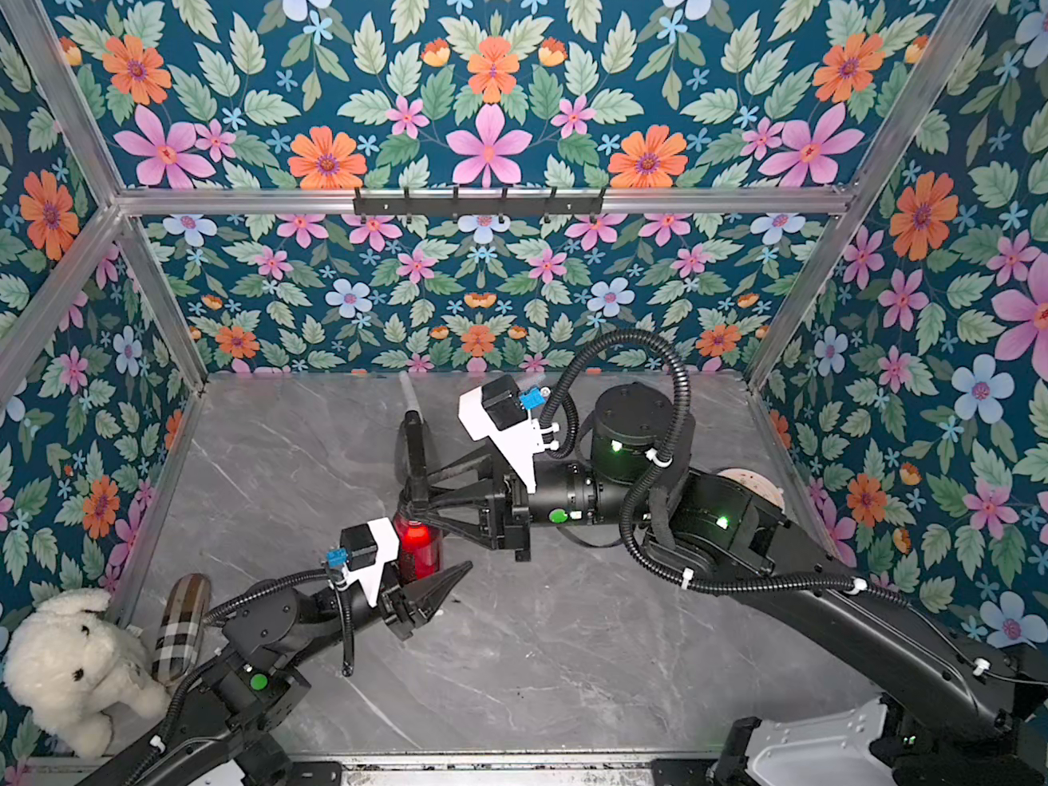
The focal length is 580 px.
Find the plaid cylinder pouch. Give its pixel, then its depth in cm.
(175, 654), 83.5 cm
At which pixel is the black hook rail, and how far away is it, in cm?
(405, 207), 93.0 cm
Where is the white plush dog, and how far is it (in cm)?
(70, 667), 67.7 cm
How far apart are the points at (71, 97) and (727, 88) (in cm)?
93.0
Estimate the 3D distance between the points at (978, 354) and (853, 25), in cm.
46.4
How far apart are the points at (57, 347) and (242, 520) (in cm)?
38.8
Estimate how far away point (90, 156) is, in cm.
87.8
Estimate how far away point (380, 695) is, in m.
0.84
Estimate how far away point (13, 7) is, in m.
0.73
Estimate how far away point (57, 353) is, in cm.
85.0
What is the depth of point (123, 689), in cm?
76.5
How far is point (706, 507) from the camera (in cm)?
44.9
